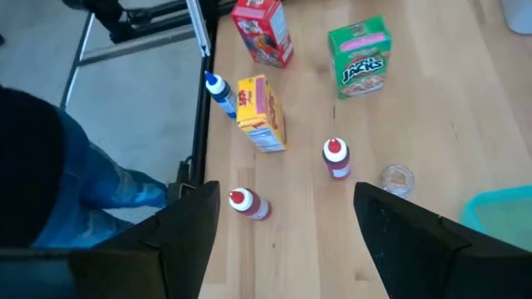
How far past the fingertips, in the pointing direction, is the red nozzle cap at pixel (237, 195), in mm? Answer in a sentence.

The along-axis distance from the fingertips to the red nozzle cap at pixel (237, 195) works out to 200 millimeters.

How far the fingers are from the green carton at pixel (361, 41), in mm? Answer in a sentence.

The gap between the jaw tips and the green carton at pixel (361, 41) is about 299 millimeters.

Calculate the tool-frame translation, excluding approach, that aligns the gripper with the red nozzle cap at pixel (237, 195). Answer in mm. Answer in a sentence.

Aligning the claw with the red nozzle cap at pixel (237, 195) in gripper coordinates takes 45 millimeters left and 119 millimeters down.

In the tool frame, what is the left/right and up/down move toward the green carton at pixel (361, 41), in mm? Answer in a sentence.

In the tool frame, pointing the fingers straight at the green carton at pixel (361, 41) calls for a shift of 111 millimeters right and 63 millimeters up.

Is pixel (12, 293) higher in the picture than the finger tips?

Nope.

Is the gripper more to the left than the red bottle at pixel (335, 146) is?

yep

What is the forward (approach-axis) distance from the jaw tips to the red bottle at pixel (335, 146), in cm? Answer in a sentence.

The red bottle at pixel (335, 146) lies ahead of the gripper tips, along the gripper axis, by 20.8 centimeters.

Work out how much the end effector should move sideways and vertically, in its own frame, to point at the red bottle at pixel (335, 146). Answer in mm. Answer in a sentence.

The in-plane displacement from the gripper axis to the red bottle at pixel (335, 146) amounts to 74 millimeters right and 57 millimeters down.

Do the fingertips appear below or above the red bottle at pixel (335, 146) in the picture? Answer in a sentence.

The fingertips appear below the red bottle at pixel (335, 146) in the picture.

